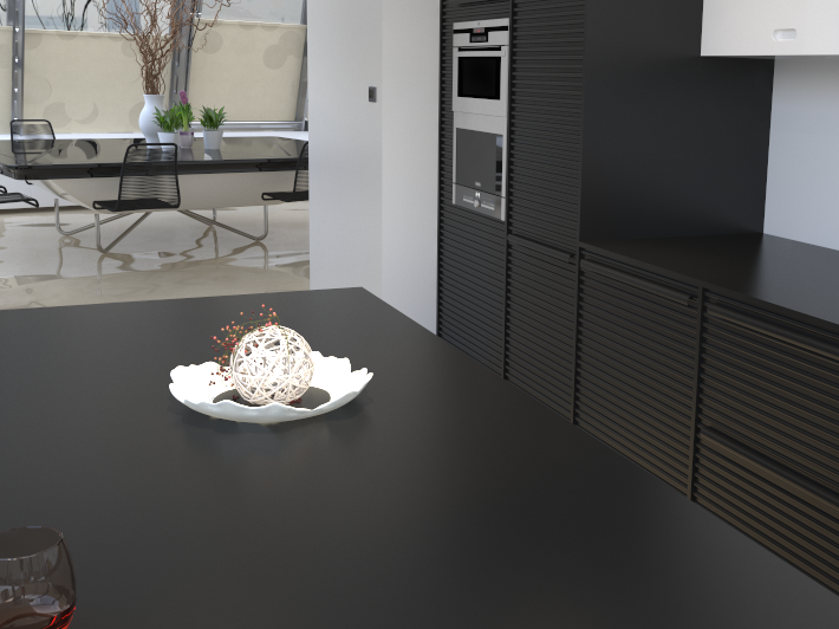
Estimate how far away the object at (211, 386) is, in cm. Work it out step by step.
Edge pixels: (171, 393), (373, 374)
Physical size: about 35.6 cm
Size in the image = sqrt((373 - 171)^2 + (393 - 374)^2) = 203 px
Focal length: about 1050 px
Depth = focal length * physical size / size in the image = 1050 * 35.6 / 203 = 184.1 cm
